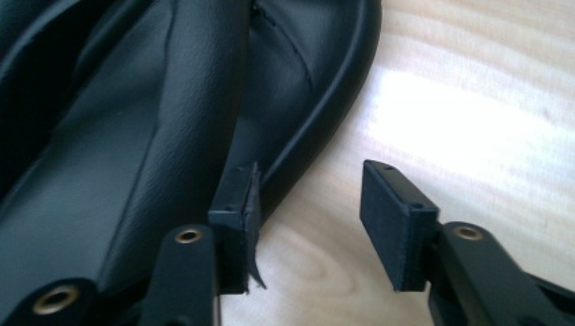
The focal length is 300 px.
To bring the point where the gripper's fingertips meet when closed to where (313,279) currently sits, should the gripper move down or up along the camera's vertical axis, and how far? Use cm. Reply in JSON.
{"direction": "down", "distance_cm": 4.3}

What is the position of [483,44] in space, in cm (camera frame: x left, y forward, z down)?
(-9.2, 13.7, -5.6)

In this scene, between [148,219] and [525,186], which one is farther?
[525,186]

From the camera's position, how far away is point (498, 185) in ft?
0.400

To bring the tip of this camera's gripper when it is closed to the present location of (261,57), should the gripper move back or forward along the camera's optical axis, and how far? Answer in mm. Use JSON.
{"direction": "forward", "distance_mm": 33}

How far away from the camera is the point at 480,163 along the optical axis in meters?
0.125

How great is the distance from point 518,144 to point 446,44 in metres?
0.056

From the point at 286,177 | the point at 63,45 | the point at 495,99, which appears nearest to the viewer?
the point at 286,177

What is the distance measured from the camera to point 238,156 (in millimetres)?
128

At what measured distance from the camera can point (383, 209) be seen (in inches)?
3.24

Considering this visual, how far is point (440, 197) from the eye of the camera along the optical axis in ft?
0.409

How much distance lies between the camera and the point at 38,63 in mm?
156

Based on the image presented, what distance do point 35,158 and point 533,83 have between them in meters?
0.252

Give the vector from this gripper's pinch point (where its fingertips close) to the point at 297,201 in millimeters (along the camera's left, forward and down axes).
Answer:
(4, 21, 11)

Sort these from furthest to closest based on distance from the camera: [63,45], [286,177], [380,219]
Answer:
[63,45]
[286,177]
[380,219]

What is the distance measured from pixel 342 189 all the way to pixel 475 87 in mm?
76

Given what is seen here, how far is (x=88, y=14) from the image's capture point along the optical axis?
16.3 cm

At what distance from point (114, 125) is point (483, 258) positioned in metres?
0.168

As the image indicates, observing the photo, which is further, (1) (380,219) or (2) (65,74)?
(2) (65,74)

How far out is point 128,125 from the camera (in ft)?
0.505

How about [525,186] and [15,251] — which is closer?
[525,186]

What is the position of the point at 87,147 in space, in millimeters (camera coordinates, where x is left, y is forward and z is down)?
(106, 156, -8)

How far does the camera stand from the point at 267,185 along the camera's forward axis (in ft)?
0.347

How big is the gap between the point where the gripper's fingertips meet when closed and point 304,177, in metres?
0.023

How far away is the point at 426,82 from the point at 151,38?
0.148 meters

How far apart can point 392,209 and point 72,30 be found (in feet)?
0.620

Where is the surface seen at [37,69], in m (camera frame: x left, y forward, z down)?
(0.133, 0.156, -0.049)
